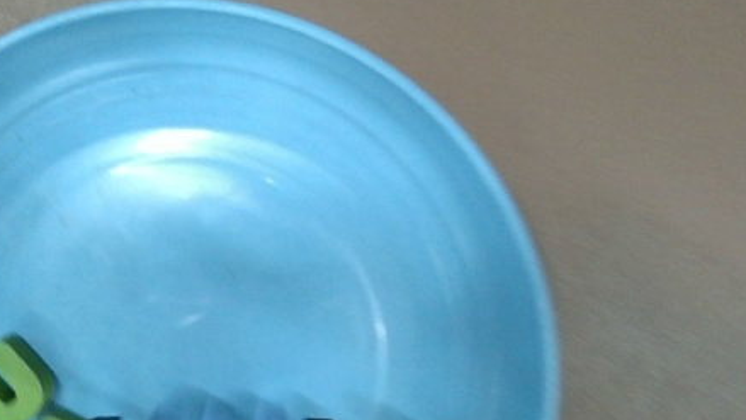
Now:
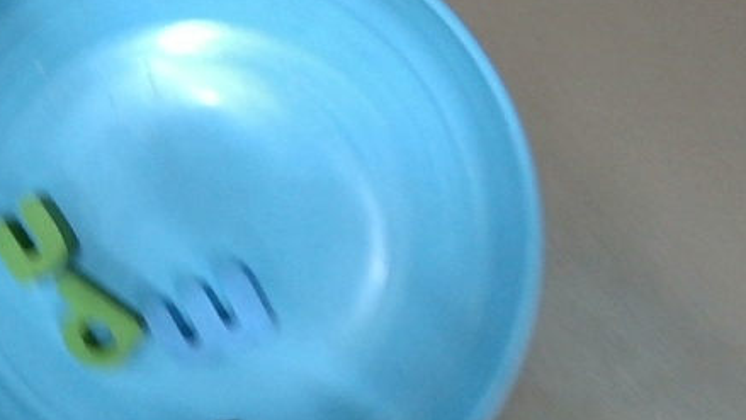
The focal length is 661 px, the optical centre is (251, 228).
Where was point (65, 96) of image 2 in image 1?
[18, 227]
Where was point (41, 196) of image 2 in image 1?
[8, 337]
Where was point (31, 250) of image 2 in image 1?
[8, 397]
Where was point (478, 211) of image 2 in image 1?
[475, 267]
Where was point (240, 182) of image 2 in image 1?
[216, 283]
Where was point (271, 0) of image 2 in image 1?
[209, 90]
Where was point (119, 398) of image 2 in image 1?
out of view
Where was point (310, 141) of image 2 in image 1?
[280, 226]
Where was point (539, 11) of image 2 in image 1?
[491, 46]
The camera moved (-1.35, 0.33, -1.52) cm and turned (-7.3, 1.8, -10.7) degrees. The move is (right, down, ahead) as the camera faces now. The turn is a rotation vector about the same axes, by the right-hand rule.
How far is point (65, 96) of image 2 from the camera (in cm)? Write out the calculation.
Same point in image 1: (18, 227)
Lens distortion: small
Without the rotation = (18, 227) rotated by (7.3, -1.8, 10.7) degrees = (4, 96)
Parallax in x = 4 - 65 = -61 px
Pixels from centre = 4 - 251 = -247 px
Depth = (focal length · move right - pixels from centre · move ahead) / parallax = (661 · (-1.35) - (-247) · (-1.52)) / (-61) = (-892.35 - 375.44) / (-61) = -1267.79 / (-61) = 20.8 cm
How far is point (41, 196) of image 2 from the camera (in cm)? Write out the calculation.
Same point in image 1: (8, 337)
Lens distortion: small
Without the rotation = (8, 337) rotated by (7.3, -1.8, 10.7) degrees = (-22, 204)
Parallax in x = -22 - 41 = -63 px
Pixels from centre = -22 - 251 = -273 px
Depth = (focal length · move right - pixels from centre · move ahead) / parallax = (661 · (-1.35) - (-273) · (-1.52)) / (-63) = (-892.35 - 414.96) / (-63) = -1307.31 / (-63) = 20.8 cm
